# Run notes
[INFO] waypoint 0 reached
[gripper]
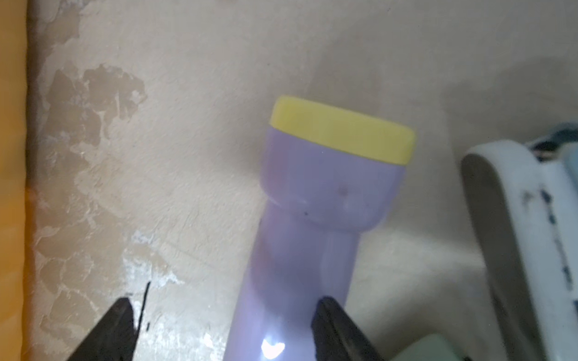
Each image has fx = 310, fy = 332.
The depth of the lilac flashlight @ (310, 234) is 4.1in.
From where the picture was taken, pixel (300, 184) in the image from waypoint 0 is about 3.8in away.
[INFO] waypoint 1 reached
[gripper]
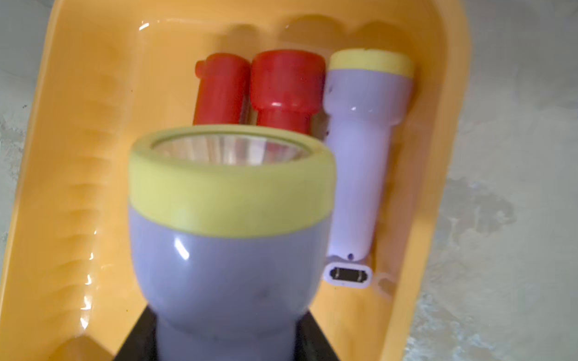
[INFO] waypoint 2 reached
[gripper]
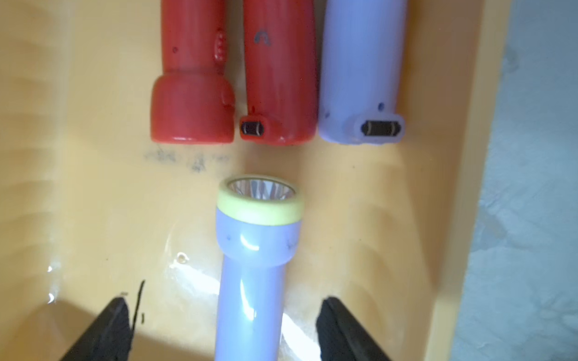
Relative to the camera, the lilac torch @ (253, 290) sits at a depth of 6.4in.
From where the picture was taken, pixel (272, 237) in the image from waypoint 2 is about 6.0in away.
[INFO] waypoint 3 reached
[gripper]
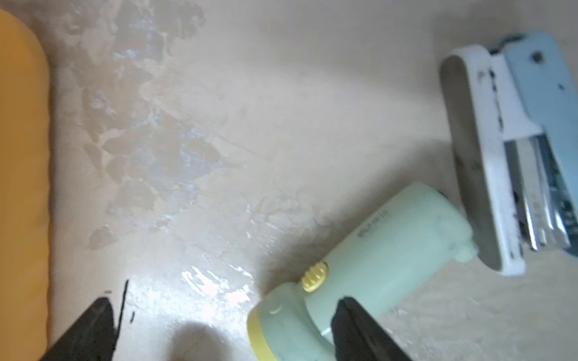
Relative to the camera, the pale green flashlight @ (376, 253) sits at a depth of 6.8in.
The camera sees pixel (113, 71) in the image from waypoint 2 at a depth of 7.4in.
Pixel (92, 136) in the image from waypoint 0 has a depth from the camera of 5.7in.
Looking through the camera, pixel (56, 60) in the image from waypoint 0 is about 5.6in away.
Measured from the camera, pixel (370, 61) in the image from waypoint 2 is 5.8in away.
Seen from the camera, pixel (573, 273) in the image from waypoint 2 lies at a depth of 7.7in.
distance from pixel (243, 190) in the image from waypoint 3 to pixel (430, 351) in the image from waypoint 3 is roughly 5.6in
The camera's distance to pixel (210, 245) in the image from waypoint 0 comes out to 5.8in.
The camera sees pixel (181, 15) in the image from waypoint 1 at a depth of 9.2in.
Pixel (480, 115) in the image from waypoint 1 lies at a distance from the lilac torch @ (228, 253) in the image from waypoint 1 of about 7.6in.
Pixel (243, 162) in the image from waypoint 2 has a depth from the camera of 7.7in.
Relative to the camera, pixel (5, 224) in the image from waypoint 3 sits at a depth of 5.9in.
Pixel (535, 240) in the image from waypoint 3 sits 7.1in from the camera.
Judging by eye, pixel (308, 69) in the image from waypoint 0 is 5.2in from the camera.
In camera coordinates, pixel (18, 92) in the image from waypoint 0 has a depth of 5.3in.
